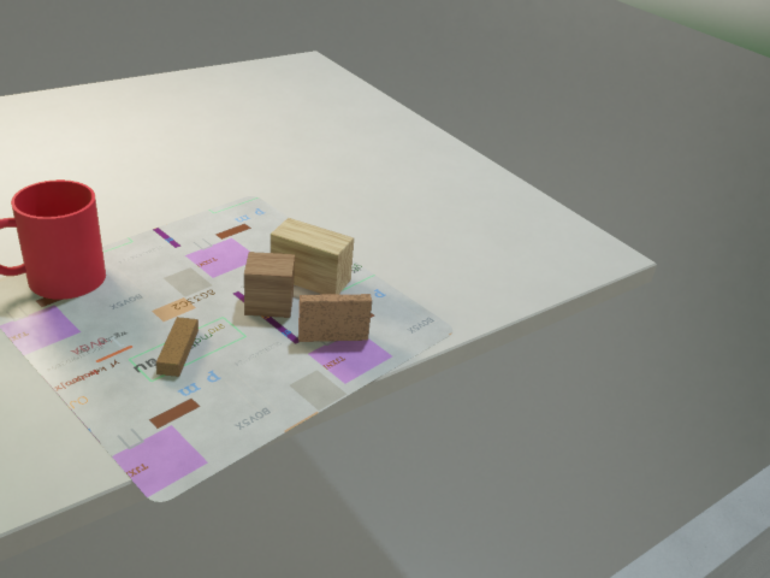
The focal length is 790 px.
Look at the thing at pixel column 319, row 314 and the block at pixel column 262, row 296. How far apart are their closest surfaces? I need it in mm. 29
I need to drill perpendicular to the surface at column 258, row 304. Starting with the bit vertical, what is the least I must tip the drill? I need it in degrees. 90
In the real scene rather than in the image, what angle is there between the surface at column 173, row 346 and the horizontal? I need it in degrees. 0
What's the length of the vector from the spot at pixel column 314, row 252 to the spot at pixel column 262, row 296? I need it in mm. 75
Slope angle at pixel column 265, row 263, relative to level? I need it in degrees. 0
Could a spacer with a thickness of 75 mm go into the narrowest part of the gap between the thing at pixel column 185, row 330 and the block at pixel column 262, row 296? no
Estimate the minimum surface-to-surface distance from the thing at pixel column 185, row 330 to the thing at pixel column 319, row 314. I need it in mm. 100
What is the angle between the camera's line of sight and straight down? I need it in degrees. 55
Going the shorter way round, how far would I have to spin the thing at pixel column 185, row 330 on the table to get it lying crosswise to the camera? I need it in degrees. 86
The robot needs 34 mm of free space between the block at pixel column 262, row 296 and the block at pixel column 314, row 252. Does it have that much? no
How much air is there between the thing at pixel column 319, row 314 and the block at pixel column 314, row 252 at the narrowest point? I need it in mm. 60
